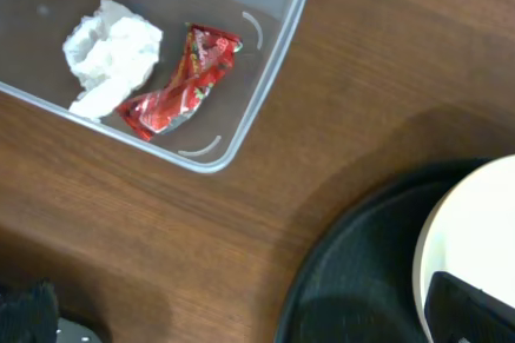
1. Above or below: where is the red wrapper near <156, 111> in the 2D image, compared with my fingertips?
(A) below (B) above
B
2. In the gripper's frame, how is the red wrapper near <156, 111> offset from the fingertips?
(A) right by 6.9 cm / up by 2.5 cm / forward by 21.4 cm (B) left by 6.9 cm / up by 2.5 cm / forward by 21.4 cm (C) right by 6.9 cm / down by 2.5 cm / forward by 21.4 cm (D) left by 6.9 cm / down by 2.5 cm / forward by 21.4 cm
D
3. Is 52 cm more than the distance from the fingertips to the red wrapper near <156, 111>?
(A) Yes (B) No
A
